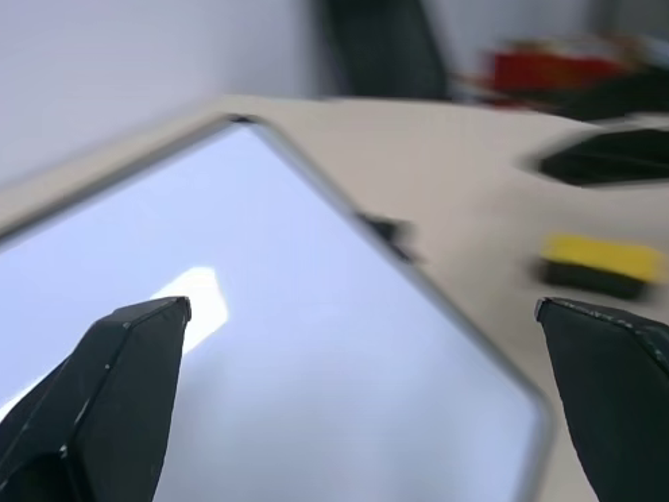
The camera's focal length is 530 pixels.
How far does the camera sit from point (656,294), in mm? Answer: 353 mm
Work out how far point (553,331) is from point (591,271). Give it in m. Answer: 0.28 m
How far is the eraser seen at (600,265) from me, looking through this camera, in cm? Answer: 35 cm
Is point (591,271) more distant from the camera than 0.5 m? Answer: No
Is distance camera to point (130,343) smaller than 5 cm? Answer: No
